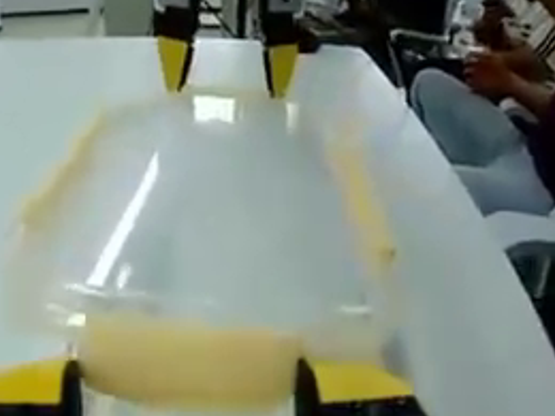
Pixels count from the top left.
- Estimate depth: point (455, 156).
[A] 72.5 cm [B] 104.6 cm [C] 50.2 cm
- B
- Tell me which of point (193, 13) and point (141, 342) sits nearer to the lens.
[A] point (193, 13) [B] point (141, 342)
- B
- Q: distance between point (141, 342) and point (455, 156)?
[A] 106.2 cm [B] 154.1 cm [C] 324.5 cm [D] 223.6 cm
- A
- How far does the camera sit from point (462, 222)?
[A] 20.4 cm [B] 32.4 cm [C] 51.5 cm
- B
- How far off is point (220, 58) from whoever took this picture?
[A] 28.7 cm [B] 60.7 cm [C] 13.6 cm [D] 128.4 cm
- B
